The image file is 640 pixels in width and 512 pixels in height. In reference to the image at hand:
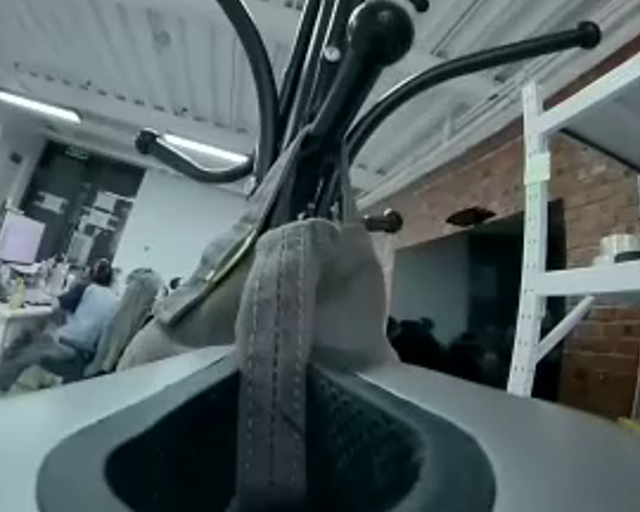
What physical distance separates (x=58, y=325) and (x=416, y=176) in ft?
9.716

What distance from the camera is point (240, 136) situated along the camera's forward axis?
3628 mm

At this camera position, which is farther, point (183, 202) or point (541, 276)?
point (183, 202)

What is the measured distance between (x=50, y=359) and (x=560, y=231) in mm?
2672

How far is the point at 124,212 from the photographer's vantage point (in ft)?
14.001

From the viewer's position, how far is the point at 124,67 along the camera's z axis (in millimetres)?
2673

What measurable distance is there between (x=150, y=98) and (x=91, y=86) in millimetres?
779

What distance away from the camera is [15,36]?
2.284 metres

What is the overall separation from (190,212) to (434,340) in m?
3.674

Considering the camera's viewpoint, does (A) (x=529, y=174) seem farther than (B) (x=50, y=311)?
No

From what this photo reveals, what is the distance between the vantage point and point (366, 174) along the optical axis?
391.3 centimetres

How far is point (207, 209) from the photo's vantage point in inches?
174.41

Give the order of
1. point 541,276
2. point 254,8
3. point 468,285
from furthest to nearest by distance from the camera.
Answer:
point 254,8 > point 468,285 > point 541,276

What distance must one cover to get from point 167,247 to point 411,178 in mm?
3060

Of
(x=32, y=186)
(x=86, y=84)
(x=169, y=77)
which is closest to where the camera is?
(x=169, y=77)

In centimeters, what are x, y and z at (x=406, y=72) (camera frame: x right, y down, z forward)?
(54.1, -106.8, 192.9)

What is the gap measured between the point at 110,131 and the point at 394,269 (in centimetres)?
363.7

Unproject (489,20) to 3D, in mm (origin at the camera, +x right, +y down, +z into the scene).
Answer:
(962, -1218, 1592)

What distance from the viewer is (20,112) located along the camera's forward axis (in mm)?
3699

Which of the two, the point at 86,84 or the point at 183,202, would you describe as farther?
the point at 183,202

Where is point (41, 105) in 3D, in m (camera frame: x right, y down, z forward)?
(-2.813, -1.408, 2.746)

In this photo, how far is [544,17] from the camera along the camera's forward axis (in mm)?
1476

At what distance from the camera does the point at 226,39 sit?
2.140 m
